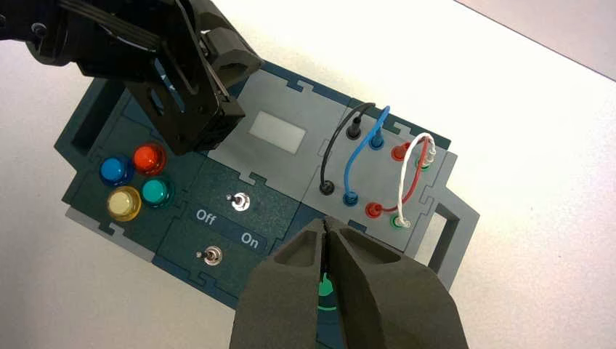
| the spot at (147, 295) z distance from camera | 36.1 cm. |
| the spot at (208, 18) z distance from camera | 20.8 cm. |
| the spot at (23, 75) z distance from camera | 41.8 cm. |
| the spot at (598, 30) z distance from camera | 37.2 cm. |
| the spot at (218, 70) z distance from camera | 22.7 cm. |
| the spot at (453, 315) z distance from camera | 7.0 cm. |
